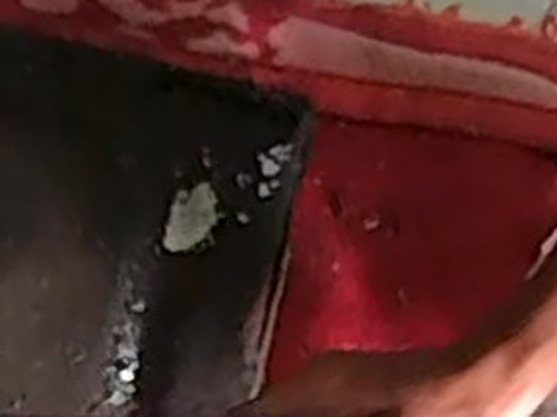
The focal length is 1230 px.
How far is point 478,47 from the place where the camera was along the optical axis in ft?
2.57

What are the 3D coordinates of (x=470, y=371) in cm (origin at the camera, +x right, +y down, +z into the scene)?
(8.0, 6.8, 51.9)

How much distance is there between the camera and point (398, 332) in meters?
0.70

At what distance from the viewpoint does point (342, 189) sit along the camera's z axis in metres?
0.74

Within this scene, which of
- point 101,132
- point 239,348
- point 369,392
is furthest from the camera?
point 101,132

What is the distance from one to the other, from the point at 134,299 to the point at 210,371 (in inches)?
2.26

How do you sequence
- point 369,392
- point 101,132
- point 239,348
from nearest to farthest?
1. point 369,392
2. point 239,348
3. point 101,132

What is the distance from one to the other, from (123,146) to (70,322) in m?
0.11

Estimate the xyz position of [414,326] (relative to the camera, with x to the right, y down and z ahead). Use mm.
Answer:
(77, 67, 705)

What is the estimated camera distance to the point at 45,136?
0.70m

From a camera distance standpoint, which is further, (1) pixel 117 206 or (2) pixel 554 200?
(2) pixel 554 200

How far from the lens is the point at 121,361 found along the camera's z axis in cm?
63.3

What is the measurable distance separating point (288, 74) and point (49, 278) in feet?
0.66

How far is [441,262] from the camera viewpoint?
72.8cm

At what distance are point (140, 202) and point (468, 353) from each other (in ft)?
0.73

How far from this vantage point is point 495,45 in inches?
30.92

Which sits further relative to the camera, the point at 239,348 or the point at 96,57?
the point at 96,57

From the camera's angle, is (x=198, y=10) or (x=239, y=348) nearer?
(x=239, y=348)

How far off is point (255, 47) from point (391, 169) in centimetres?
11.2

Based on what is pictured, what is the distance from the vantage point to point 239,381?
626 mm

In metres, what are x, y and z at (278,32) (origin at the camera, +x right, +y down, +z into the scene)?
(0.000, -0.110, 0.763)

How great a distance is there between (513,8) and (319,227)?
20.8 centimetres

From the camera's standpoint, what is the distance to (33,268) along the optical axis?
0.65 m
